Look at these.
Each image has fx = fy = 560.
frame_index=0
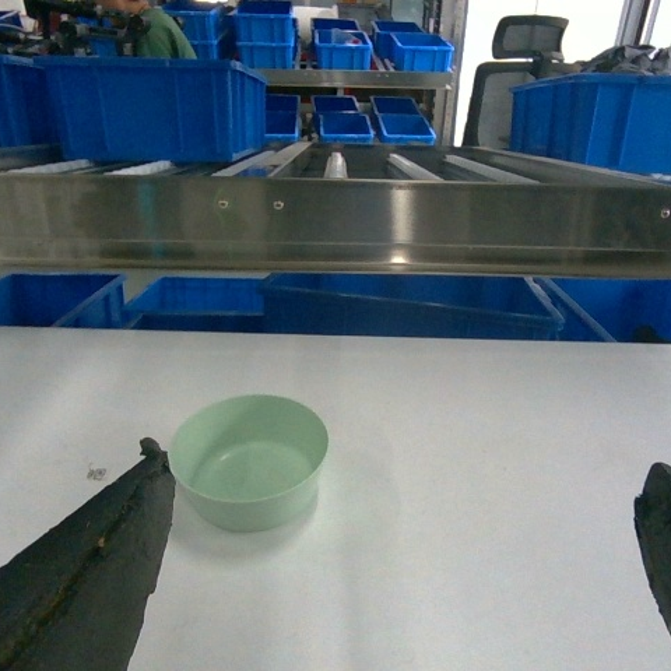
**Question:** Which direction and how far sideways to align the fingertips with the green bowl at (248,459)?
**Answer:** 0.103 meters left.

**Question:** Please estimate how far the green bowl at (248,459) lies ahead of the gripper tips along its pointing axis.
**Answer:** 0.278 meters.

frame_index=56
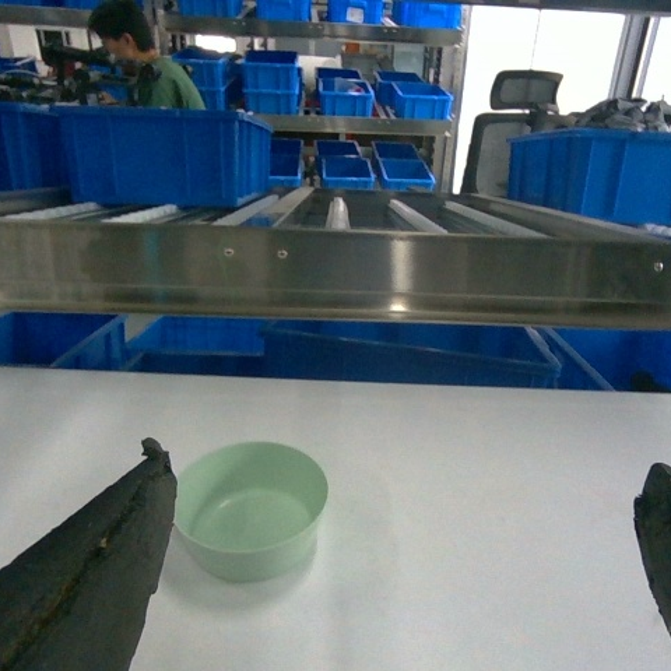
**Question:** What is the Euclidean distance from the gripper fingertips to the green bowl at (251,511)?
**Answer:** 0.388 meters.

